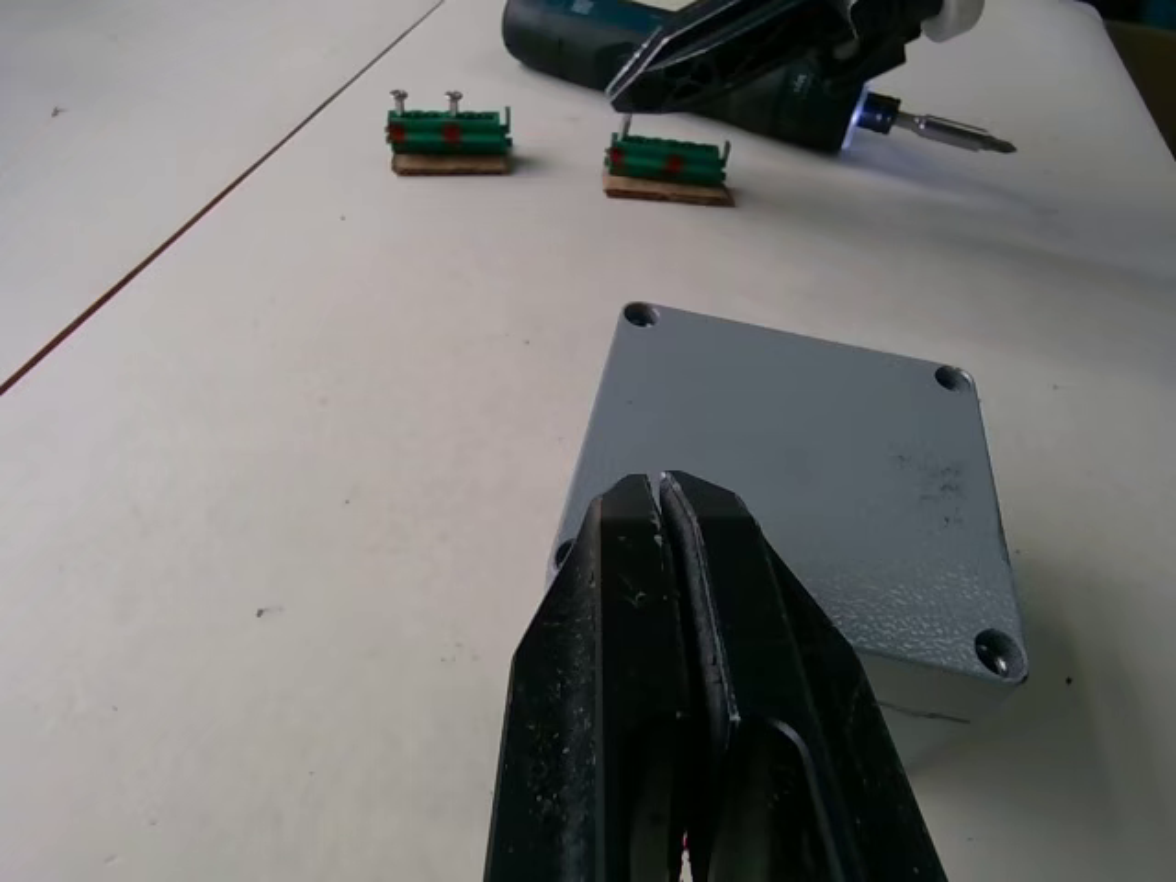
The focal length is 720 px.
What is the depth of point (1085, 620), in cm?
17.8
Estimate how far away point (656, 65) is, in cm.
26.1
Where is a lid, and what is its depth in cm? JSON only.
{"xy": [809, 487], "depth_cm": 12.9}
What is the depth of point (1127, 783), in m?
0.153
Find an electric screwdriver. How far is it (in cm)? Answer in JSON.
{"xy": [800, 114], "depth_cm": 30.2}
